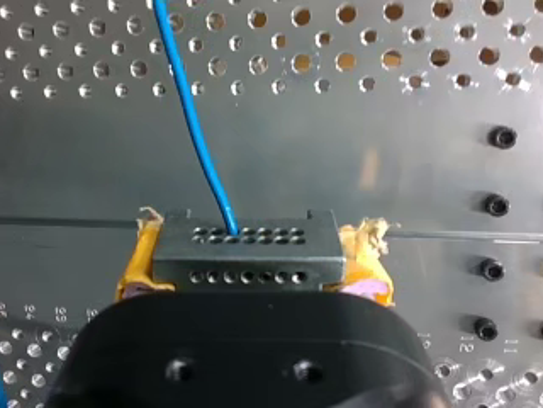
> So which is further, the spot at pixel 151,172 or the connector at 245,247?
The spot at pixel 151,172.
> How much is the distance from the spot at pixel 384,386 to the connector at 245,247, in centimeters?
It's about 4.9 cm.
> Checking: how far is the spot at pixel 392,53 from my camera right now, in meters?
I'd say 0.230 m.
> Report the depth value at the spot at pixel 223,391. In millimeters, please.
The depth is 69 mm.
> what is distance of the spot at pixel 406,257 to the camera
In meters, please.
0.249 m, roughly.
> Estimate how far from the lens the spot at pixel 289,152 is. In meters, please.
I'd estimate 0.247 m.
